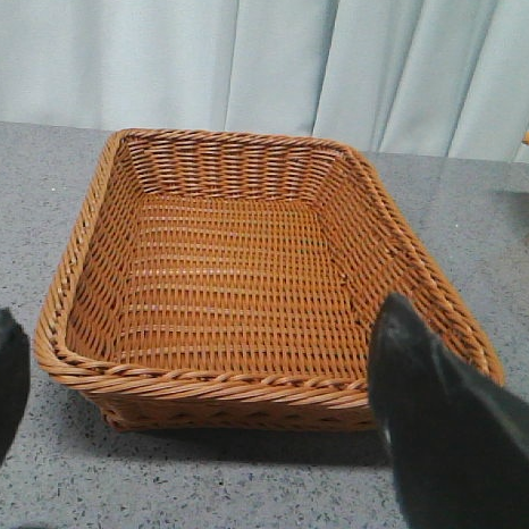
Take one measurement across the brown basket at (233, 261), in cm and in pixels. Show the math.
True size ≈ 24.1 cm
Opposite edges: (54, 278), (446, 280)
Apparent size = √((446 - 54)² + (280 - 278)²) = 392 px
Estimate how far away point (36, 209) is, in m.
0.518
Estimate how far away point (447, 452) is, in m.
0.081
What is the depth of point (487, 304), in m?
0.454
